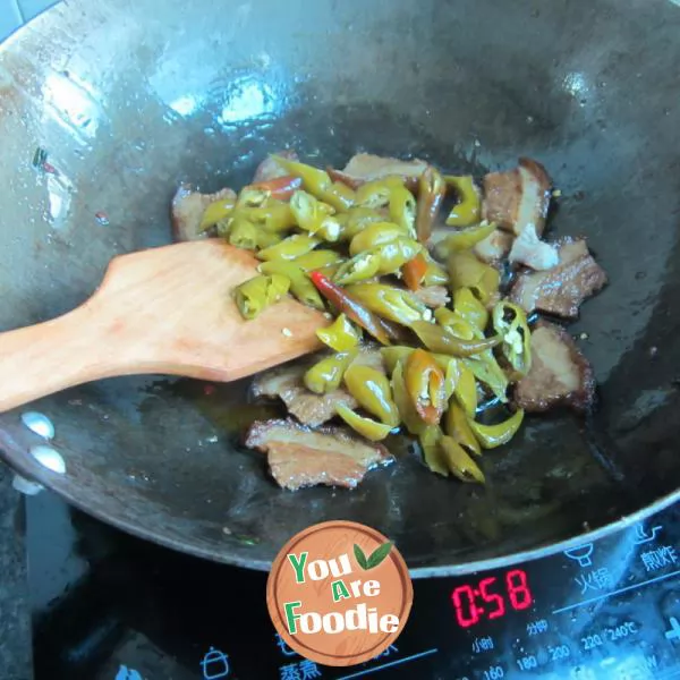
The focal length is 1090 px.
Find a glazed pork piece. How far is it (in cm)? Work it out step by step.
Position in the image: (314, 453)
Edges: (245, 442), (389, 462)
Span in pixels = sqrt((389 - 245)^2 + (462 - 442)^2) = 145 px
Physical span: about 6.4 cm
Depth = focal length * physical span / span in pixels = 1090 * 6.4 / 145 = 48.1 cm
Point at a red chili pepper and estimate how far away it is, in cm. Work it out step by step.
Position in the image: (350, 307)
Edges: (309, 273), (389, 340)
Span in pixels = sqrt((389 - 309)^2 + (340 - 273)^2) = 104 px
Physical span: about 4.8 cm
Depth = focal length * physical span / span in pixels = 1090 * 4.8 / 104 = 50.3 cm
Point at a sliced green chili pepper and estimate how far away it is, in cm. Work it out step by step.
Position in the image: (450, 340)
Edges: (410, 326), (494, 346)
Span in pixels = sqrt((494 - 410)^2 + (346 - 326)^2) = 86 px
Physical span: about 3.9 cm
Depth = focal length * physical span / span in pixels = 1090 * 3.9 / 86 = 49.4 cm
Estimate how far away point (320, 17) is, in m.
0.58
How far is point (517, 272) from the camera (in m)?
0.54
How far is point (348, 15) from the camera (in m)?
0.58
